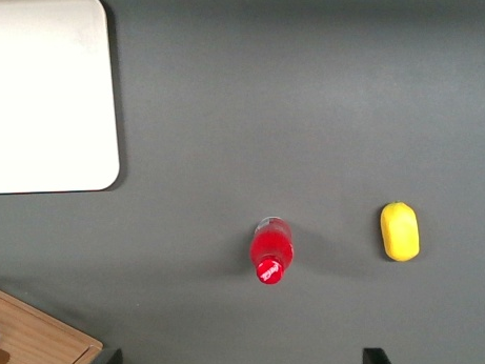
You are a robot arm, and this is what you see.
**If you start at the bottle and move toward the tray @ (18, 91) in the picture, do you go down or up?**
up

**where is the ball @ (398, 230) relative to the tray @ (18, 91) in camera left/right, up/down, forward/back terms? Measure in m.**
right by 0.53 metres, down by 0.20 metres, back by 0.03 metres

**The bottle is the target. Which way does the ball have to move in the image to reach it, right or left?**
left

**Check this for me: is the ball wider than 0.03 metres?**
yes

